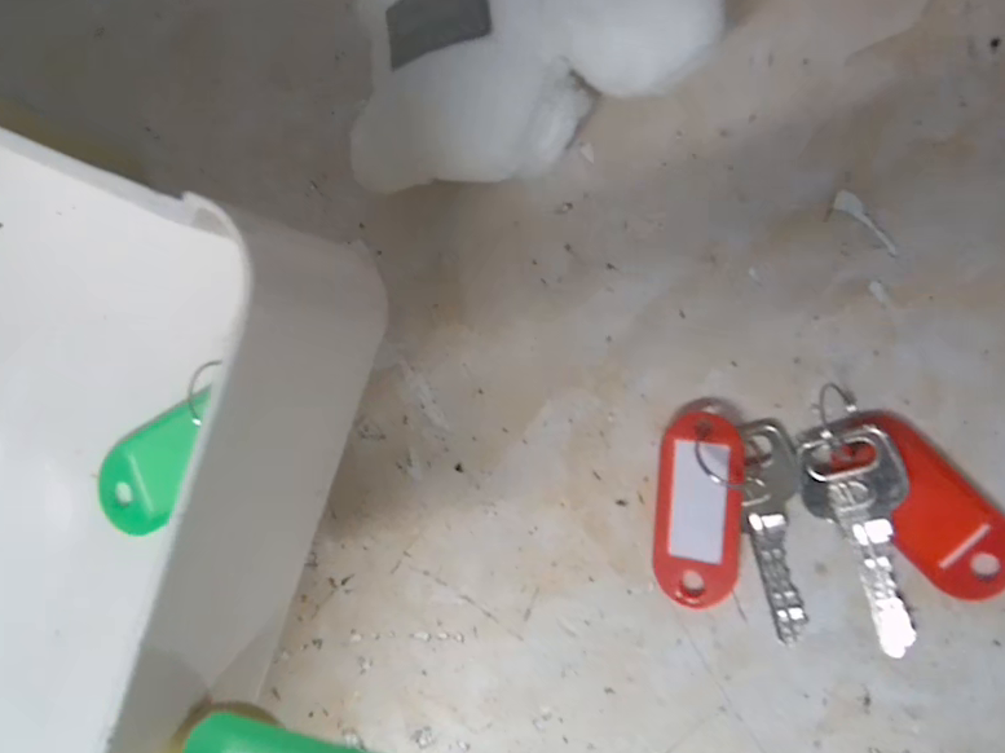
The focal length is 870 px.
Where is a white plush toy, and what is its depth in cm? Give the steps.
Position in the image: (493, 12)
Edges: (374, 54), (725, 18)
Size in the image = sqrt((725 - 374)^2 + (54 - 18)^2) = 353 px
Physical size ≈ 8.9 cm
Distance = focal length * physical size / size in the image = 870 * 8.9 / 353 = 21.9 cm
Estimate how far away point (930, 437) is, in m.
0.21
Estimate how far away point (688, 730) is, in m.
0.23
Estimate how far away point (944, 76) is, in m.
0.22
